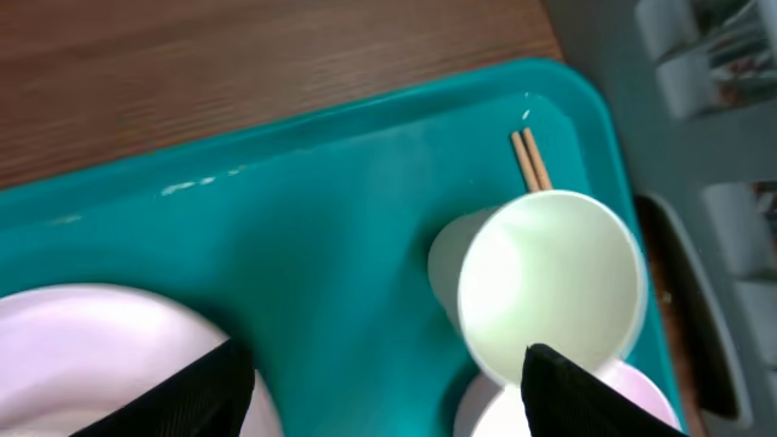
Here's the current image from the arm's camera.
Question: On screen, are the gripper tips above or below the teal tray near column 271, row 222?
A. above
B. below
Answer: B.

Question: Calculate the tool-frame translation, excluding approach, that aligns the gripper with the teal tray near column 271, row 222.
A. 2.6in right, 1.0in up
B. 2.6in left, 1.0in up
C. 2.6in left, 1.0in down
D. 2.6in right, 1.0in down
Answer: C.

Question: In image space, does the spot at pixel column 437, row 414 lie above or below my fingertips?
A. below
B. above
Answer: A.

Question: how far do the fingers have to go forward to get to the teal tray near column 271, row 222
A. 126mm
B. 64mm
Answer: A.

